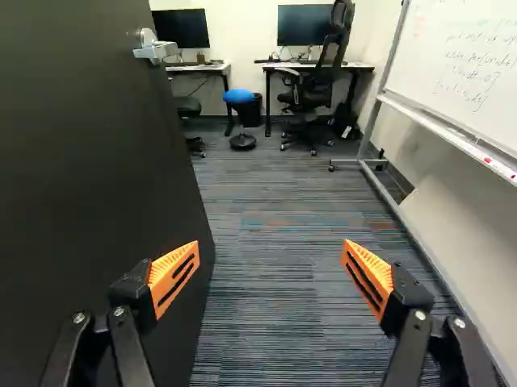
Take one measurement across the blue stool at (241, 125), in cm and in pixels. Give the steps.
Real span: about 60.5 cm
Edges: (241, 89), (241, 149)
Apparent span = 149 - 89 = 60 px
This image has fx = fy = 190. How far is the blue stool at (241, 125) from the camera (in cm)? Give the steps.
Depth = focal length * real span / apparent span = 190 * 60.5 / 60 = 191.6 cm
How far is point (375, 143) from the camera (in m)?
2.089
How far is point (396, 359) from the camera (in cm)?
7.9
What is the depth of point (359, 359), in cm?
77.0
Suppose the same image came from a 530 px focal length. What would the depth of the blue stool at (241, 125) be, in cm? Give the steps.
Depth = focal length * real span / apparent span = 530 * 60.5 / 60 = 534.4 cm
